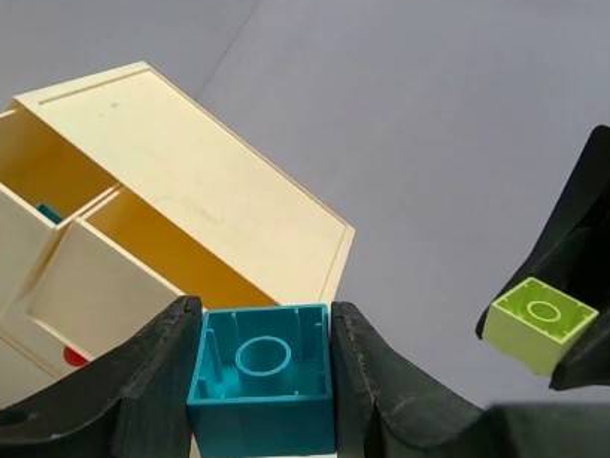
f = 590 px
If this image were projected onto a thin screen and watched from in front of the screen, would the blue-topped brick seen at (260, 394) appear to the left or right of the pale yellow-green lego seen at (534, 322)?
left
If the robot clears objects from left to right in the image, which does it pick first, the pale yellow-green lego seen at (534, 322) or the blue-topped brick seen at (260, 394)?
the blue-topped brick
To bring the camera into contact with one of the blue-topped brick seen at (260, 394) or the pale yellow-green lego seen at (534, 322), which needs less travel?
the blue-topped brick
